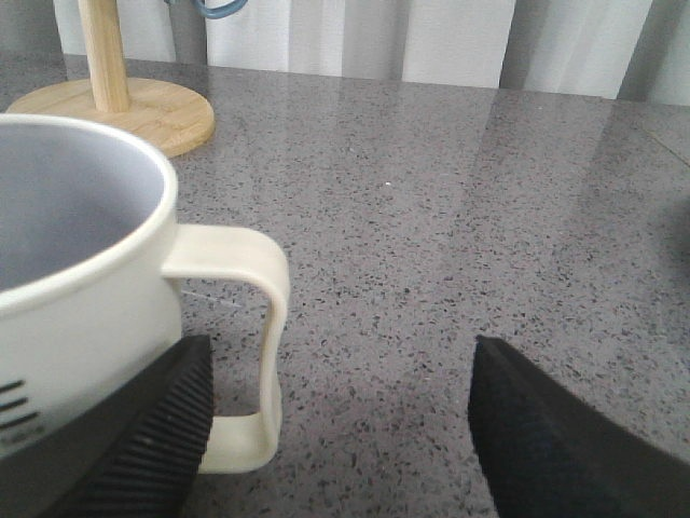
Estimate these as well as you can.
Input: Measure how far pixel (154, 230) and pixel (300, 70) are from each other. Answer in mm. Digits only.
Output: 425
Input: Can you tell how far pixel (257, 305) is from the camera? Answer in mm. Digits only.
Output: 231
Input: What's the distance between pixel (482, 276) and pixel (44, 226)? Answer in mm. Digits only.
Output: 189
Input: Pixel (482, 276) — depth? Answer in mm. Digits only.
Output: 262
